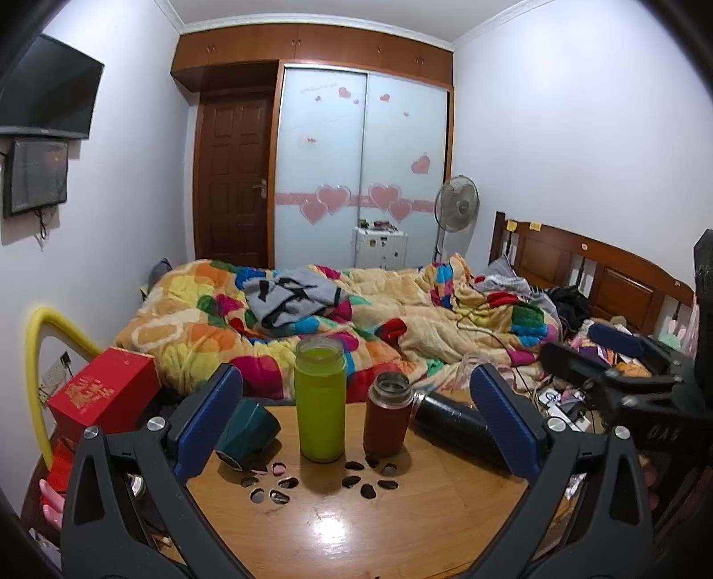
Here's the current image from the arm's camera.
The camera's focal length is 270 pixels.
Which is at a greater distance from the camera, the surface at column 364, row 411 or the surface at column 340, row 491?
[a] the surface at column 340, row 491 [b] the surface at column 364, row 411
b

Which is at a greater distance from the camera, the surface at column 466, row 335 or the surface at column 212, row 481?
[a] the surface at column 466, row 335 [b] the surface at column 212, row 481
a

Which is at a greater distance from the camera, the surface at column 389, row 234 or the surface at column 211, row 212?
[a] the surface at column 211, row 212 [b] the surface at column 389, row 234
a

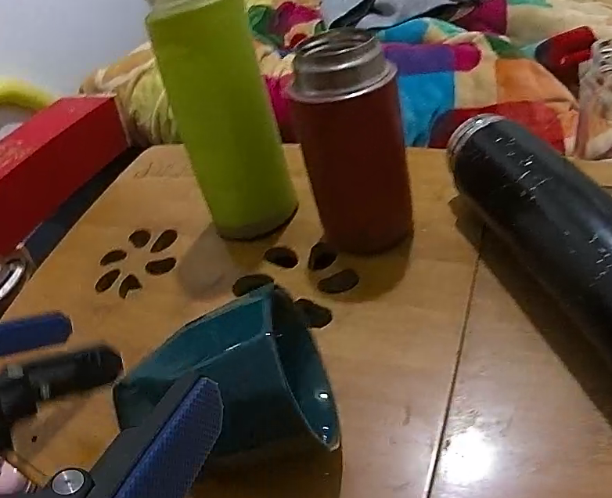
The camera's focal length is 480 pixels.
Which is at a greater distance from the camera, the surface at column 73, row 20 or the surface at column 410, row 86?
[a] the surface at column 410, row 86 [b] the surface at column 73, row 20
b

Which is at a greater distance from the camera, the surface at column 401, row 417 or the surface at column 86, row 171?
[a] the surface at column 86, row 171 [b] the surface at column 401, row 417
a

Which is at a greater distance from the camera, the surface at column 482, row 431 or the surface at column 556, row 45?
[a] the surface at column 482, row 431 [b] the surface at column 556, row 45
b

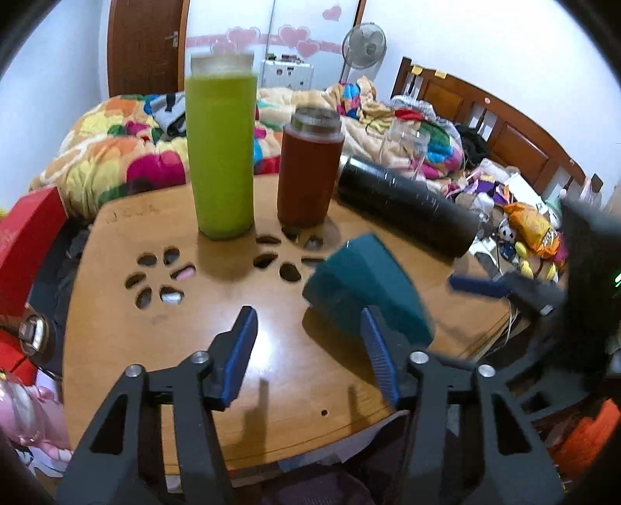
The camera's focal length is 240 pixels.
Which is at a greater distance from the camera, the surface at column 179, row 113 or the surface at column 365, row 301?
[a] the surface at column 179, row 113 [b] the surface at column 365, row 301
a

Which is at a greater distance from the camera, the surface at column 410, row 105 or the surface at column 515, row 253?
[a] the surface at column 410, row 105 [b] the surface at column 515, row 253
a

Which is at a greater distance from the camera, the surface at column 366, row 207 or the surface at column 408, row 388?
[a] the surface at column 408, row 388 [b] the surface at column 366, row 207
b

